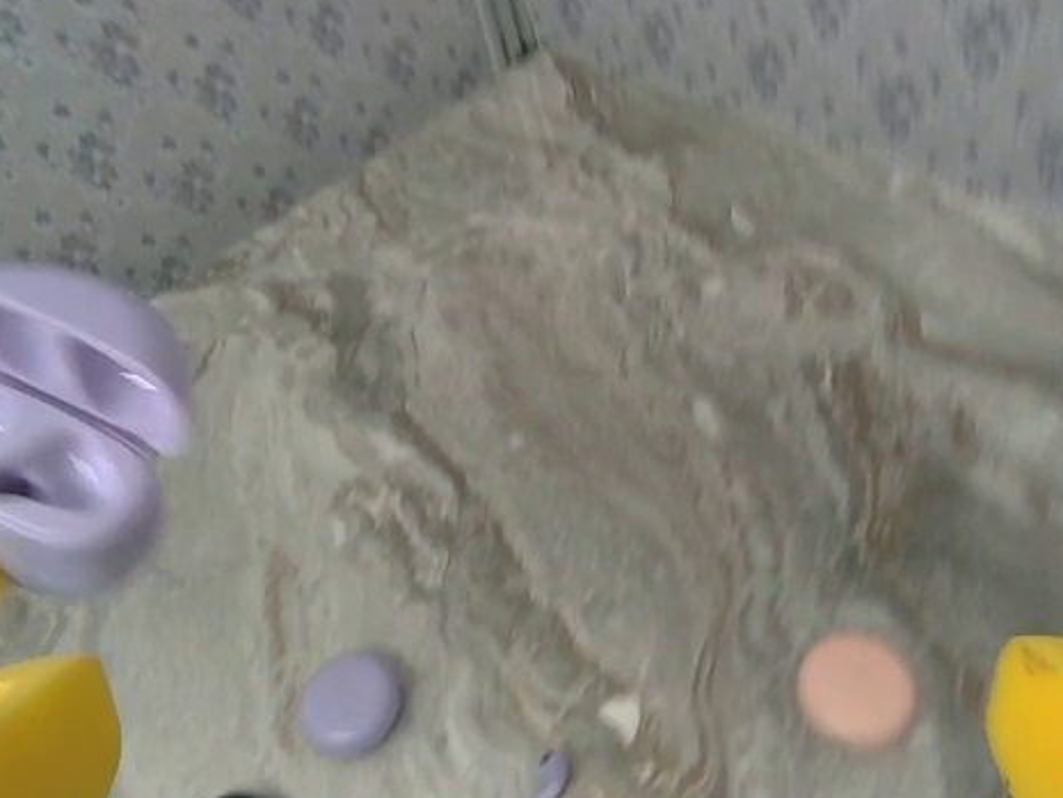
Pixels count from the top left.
Input: How far should the jaws open to grab the pink disc near x=856, y=682?
Output: Approximately 47 millimeters
Input: So which is further, the case near x=28, y=442 or the lilac disc near x=353, y=693?
Output: The lilac disc
Input: Please determine how far apart the lilac disc near x=353, y=693 and the pink disc near x=856, y=682 are.
Output: Approximately 232 millimeters
